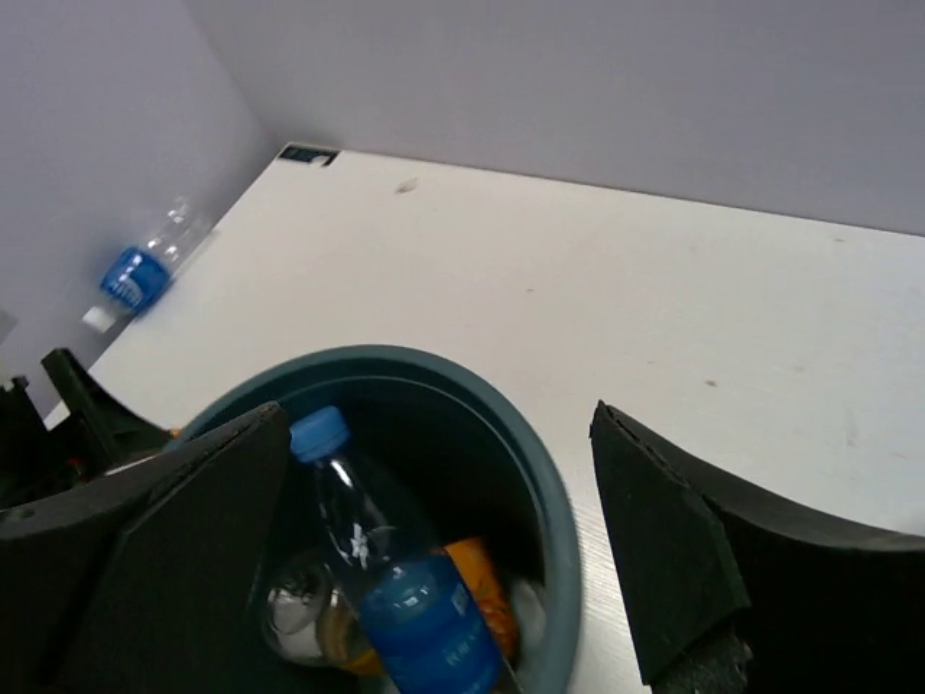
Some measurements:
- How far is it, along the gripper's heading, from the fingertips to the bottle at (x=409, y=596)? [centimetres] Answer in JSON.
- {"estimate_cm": 1.2}
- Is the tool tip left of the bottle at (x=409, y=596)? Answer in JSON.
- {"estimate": false}
